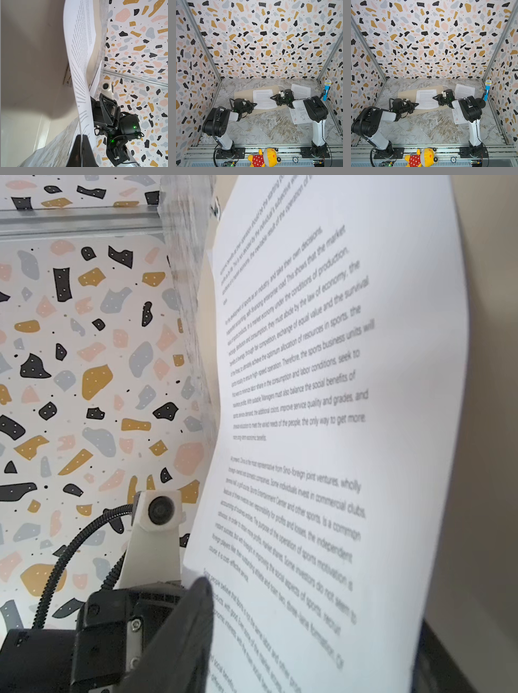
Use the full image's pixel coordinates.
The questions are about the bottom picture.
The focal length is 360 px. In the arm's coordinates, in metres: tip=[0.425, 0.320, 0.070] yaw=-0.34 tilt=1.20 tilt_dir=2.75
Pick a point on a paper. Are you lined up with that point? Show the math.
Paper: pixel (332, 383)
Spot straight below the gripper: (429, 541)
Error right in the picture ≈ -0.044 m
Error up in the picture ≈ 0.034 m
Picture right, in the arm's axes = (cos(yaw), sin(yaw)) = (cos(-0.34), sin(-0.34)) = (0.943, -0.333)
Picture up, in the arm's axes = (-sin(yaw), cos(yaw)) = (0.333, 0.943)
Move = error right · picture right + error up · picture up = -0.044 · (0.943, -0.333) + 0.034 · (0.333, 0.943) = (-0.030, 0.047) m
New position = tip + move = (0.425, 0.320) + (-0.030, 0.047) = (0.395, 0.367) m
Length of the move = √((-0.030)² + 0.047²) = 0.056 m
Lined up (within 0.02 m)? 0.056 ≥ 0.02, so no
